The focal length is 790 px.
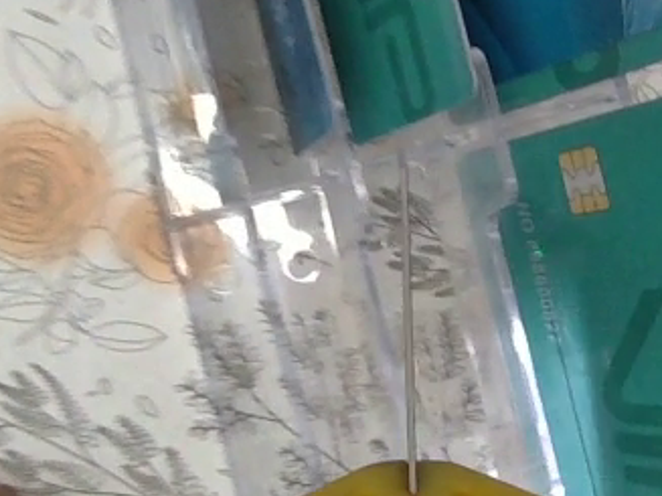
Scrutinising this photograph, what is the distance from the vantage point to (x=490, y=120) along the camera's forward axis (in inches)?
5.31

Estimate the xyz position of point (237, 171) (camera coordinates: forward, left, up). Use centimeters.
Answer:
(22.6, 2.6, 2.2)

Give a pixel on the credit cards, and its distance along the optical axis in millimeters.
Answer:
(620, 343), 134 millimeters

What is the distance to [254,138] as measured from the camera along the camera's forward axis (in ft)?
0.74

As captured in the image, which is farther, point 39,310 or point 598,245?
point 39,310

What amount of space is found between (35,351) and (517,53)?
16.5 cm

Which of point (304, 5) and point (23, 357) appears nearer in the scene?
point (304, 5)

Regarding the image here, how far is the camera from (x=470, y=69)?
0.13m

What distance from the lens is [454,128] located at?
143mm

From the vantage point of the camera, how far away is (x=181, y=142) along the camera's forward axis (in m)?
0.23

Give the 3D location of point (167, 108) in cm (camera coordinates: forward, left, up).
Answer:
(22.6, 4.6, 4.0)

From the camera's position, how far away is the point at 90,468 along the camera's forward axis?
0.23 meters

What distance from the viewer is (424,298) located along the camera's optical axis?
0.737 feet

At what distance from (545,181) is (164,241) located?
0.12 m

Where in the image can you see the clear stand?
(215, 223)

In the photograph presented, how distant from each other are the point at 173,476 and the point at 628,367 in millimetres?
144

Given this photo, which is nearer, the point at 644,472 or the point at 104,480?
the point at 644,472

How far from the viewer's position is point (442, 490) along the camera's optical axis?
8.2 cm

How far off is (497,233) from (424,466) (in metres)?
0.07
